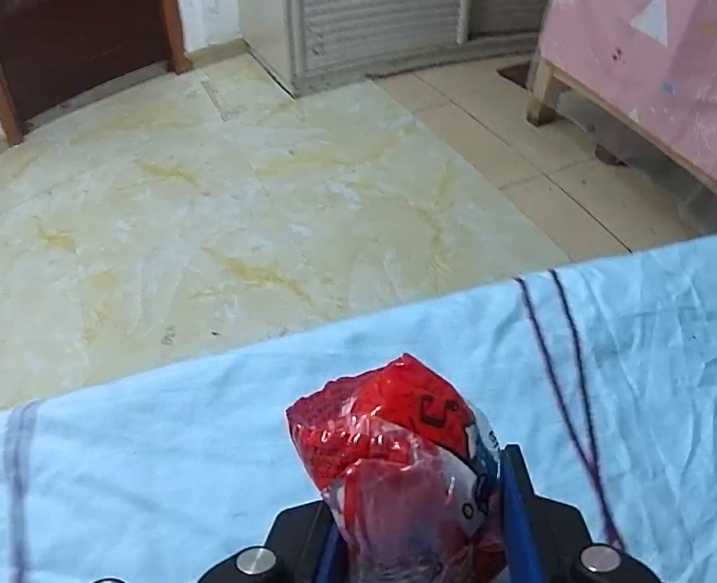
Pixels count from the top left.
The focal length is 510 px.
Q: Looking at this photo, what's the depth of point [521, 23]? Tell me briefly.
A: Estimated at 2.1 meters.
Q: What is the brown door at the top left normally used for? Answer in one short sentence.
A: It is used to enter or leave a room and to close it off.
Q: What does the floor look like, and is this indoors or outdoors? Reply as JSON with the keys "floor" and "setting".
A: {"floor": "pale yellow marble-patterned covering, with beige tiles beside it", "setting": "indoors"}
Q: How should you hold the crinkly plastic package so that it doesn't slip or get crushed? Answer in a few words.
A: Firmly but gently, from both sides.
